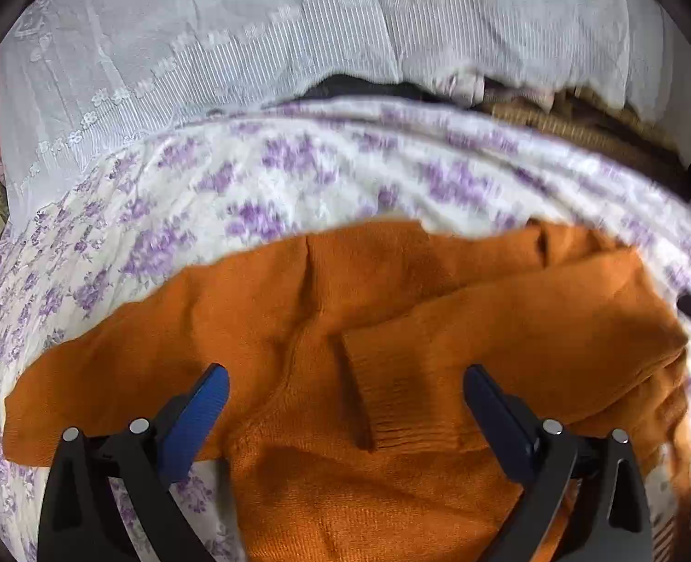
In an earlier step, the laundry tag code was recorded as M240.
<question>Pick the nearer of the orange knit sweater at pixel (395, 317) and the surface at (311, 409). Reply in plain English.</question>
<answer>The surface at (311, 409) is closest.</answer>
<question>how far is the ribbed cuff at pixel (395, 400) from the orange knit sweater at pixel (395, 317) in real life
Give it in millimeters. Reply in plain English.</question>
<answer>That's roughly 44 millimeters.</answer>
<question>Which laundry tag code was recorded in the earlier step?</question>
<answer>M240</answer>
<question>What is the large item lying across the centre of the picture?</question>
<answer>An orange knitted sweater</answer>
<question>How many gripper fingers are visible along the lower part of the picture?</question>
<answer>Two gripper fingers are visible.</answer>
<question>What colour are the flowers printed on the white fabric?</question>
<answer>The printed flowers are purple.</answer>
